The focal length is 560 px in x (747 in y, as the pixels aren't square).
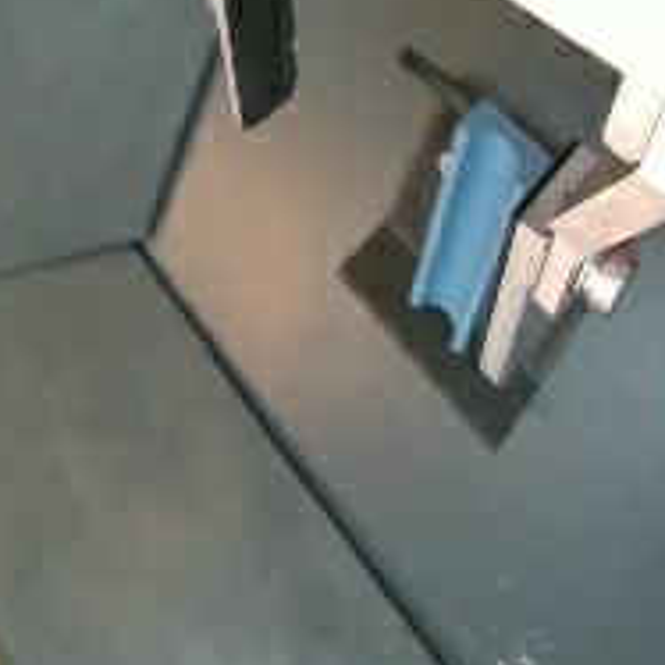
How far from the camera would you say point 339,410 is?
0.386m

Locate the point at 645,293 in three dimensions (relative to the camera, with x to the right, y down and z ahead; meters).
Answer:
(0.162, -0.015, 0.282)

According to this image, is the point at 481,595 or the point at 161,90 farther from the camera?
the point at 161,90

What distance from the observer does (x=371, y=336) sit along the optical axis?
0.368 metres

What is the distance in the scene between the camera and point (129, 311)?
1.472ft

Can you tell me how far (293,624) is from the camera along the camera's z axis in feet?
1.196

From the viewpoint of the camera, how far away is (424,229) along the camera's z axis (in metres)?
0.333

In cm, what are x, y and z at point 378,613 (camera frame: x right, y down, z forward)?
(3.0, 13.8, 36.6)

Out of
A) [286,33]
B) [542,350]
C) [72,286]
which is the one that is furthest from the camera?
[72,286]

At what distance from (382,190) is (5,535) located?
1.030ft

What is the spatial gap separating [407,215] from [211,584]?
0.223 meters

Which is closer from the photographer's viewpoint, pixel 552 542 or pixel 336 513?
pixel 552 542

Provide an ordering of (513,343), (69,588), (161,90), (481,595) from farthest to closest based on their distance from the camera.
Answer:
1. (161,90)
2. (69,588)
3. (481,595)
4. (513,343)

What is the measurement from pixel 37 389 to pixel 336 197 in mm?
255

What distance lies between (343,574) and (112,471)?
0.571 ft

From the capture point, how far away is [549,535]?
32.0cm

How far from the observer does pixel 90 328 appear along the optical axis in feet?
1.455

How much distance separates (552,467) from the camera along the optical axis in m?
0.315

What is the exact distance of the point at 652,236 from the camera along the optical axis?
0.278 meters

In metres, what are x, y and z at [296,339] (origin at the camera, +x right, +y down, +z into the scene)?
(-0.025, 0.004, 0.399)

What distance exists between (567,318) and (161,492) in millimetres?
282

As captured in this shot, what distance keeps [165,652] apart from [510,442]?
23.9cm

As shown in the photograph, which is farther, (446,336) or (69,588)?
(69,588)
